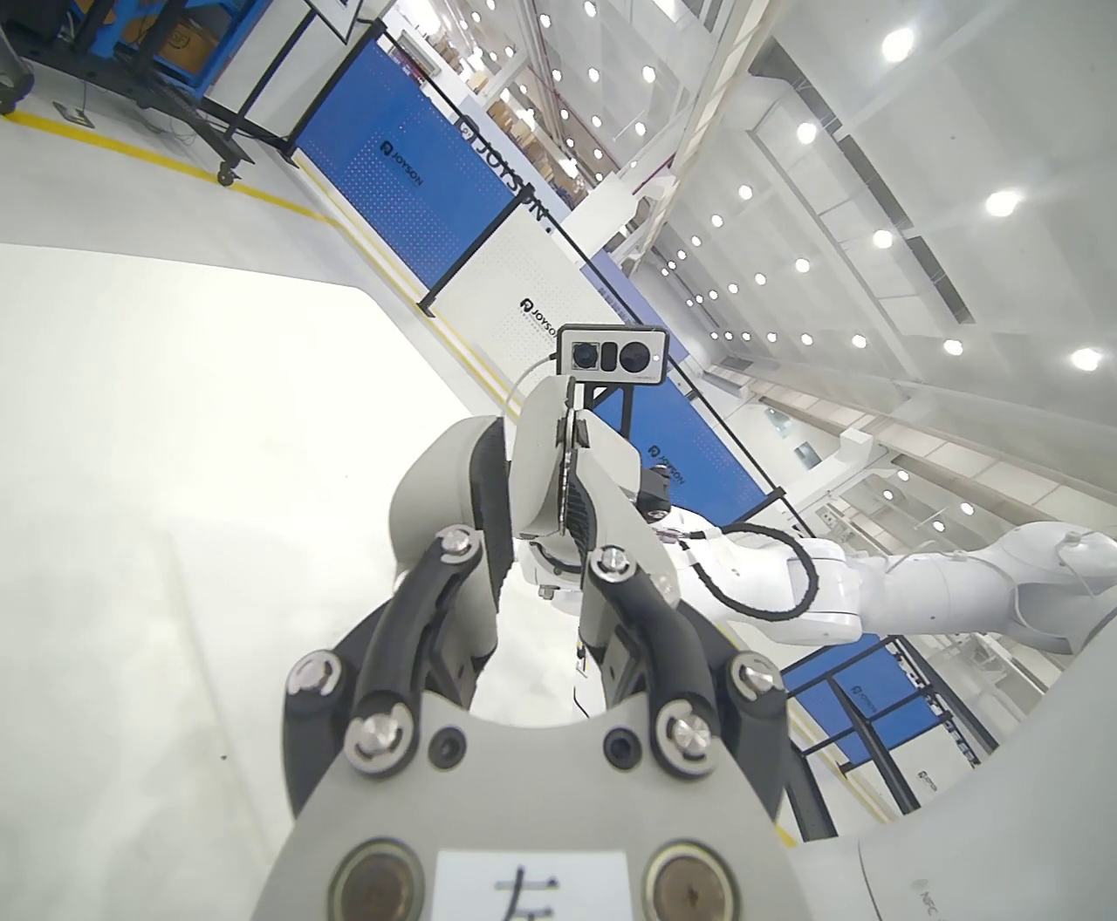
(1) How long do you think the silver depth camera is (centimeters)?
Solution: Approx. 6.5 cm.
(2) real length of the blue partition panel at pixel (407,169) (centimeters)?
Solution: Approx. 142.7 cm.
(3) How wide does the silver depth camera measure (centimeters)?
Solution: Approx. 3.5 cm.
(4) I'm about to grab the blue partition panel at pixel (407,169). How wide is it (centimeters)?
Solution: Approx. 87.1 cm.
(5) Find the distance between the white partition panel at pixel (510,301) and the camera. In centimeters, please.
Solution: Approx. 295.6 cm.
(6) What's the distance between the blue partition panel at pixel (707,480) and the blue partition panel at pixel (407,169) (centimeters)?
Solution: Approx. 307.3 cm.
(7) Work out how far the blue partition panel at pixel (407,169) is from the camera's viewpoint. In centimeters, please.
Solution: Approx. 278.4 cm.
